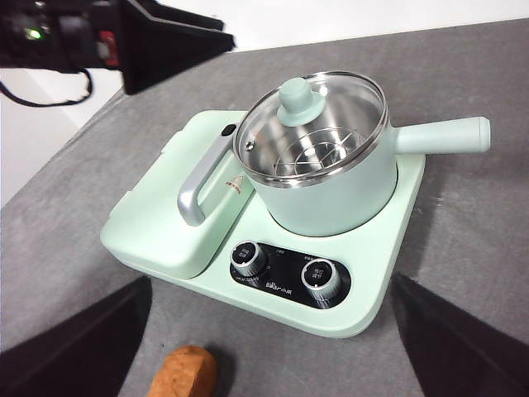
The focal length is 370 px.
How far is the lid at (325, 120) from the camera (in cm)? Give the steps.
Physical size ≈ 15.4 cm
Opposite edges: (239, 160), (383, 95)
Size in the image = sqrt((383 - 239)^2 + (160 - 95)^2) = 158 px
Depth = focal length * physical size / size in the image = 370 * 15.4 / 158 = 36.1 cm
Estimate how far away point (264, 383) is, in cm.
36.8
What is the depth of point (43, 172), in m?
0.848
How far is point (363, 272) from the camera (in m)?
0.344
